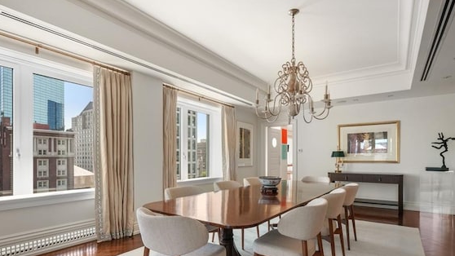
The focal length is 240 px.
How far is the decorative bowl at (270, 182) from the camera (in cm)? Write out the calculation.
Edges: (259, 179), (281, 179)
Actual size ≈ 24.5 cm
Size in pixels = 281 - 259 = 22 px
Distance from the camera = focal length · actual size / size in pixels = 240 · 24.5 / 22 = 267.3 cm
